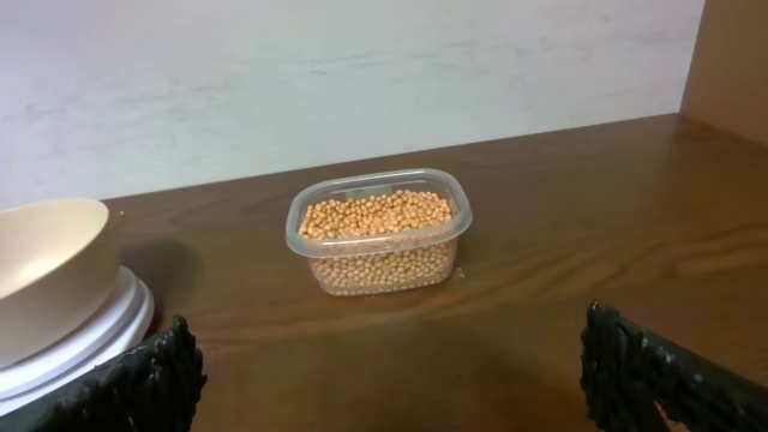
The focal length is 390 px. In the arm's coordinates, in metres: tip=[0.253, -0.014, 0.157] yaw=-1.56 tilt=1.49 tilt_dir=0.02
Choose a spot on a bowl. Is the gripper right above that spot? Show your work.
Bowl: pixel (60, 265)
Spot straight below the gripper: below the image
Offset right in the image ≈ -0.228 m
Offset up in the image ≈ 0.147 m
Image right, in the arm's axes = (cos(yaw), sin(yaw)) = (cos(-1.56), sin(-1.56)) = (0.011, -1.000)
Image up, in the arm's axes = (-sin(yaw), cos(yaw)) = (1.000, 0.011)
Move = offset right * image right + offset up * image up = -0.228 * (0.011, -1.000) + 0.147 * (1.000, 0.011) = (0.144, 0.230) m
New position = tip + move = (0.253, -0.014) + (0.144, 0.230) = (0.397, 0.216) m
Distance to move = sqrt(0.144^2 + 0.230^2) = 0.271 m
Lined up (within 0.02 m)? 0.271 >= 0.02, so no
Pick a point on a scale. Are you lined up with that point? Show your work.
Scale: pixel (113, 330)
Spot straight below the gripper: below the image
Offset right in the image ≈ -0.230 m
Offset up in the image ≈ 0.157 m
Image right, in the arm's axes = (cos(yaw), sin(yaw)) = (cos(-1.56), sin(-1.56)) = (0.011, -1.000)
Image up, in the arm's axes = (-sin(yaw), cos(yaw)) = (1.000, 0.011)
Move = offset right * image right + offset up * image up = -0.230 * (0.011, -1.000) + 0.157 * (1.000, 0.011) = (0.154, 0.232) m
New position = tip + move = (0.253, -0.014) + (0.154, 0.232) = (0.407, 0.218) m
Distance to move = sqrt(0.154^2 + 0.232^2) = 0.278 m
Lined up (within 0.02 m)? 0.278 >= 0.02, so no
